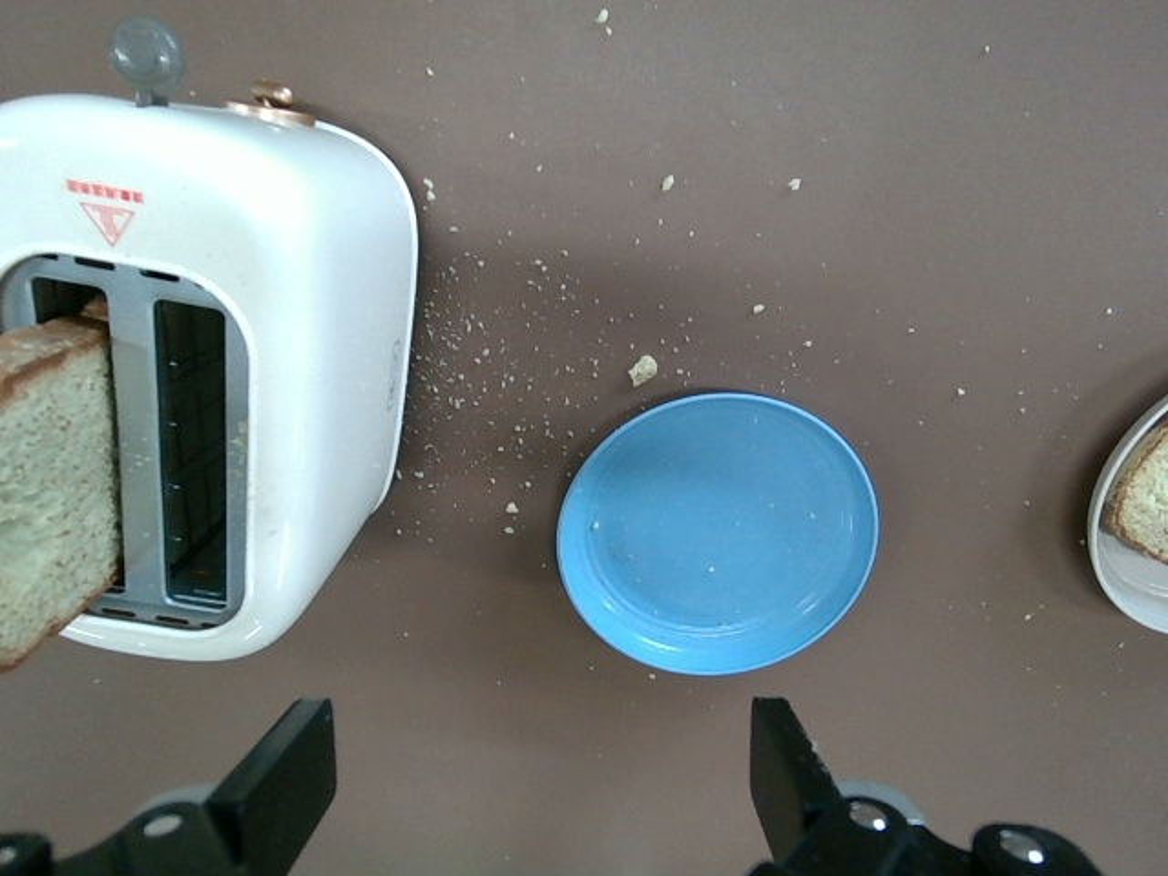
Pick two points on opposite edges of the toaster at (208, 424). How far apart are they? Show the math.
Actual size ~ 21.8 cm
Endpoints: (208, 108), (208, 659)
Size in pixels = 659 - 108 = 551 px
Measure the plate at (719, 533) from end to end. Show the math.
Actual size ~ 19.7 cm
Endpoints: (557, 533), (876, 533)
Size in pixels = 876 - 557 = 319 px
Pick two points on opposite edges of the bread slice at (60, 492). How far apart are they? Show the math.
Actual size ~ 11.4 cm
Endpoints: (60, 318), (60, 628)
Size in pixels = 628 - 318 = 310 px
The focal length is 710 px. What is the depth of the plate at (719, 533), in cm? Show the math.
Distance = focal length * actual size / size in pixels = 710 * 19.7 / 319 = 43.8 cm
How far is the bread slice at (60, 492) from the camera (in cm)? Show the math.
Distance = focal length * actual size / size in pixels = 710 * 11.4 / 310 = 26.1 cm
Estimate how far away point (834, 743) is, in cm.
52.8
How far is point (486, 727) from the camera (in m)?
0.52
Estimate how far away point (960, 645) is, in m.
0.49
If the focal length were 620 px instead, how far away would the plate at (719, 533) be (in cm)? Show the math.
Distance = focal length * actual size / size in pixels = 620 * 19.7 / 319 = 38.3 cm
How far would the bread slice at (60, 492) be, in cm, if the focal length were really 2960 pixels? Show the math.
Distance = focal length * actual size / size in pixels = 2960 * 11.4 / 310 = 108.9 cm
